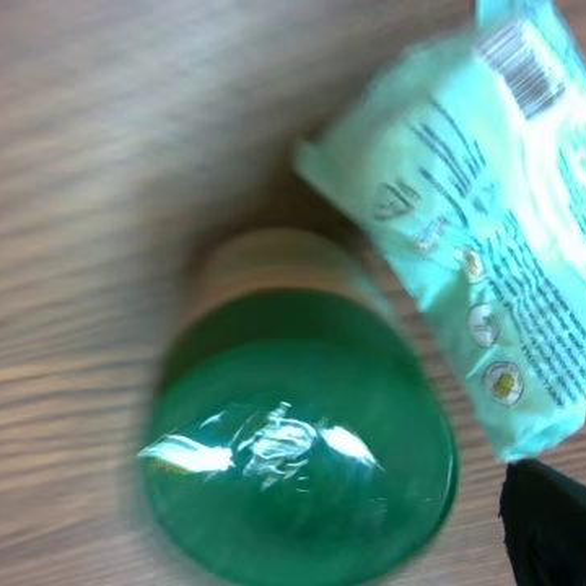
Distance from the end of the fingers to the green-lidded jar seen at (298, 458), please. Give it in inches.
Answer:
about 0.4 in
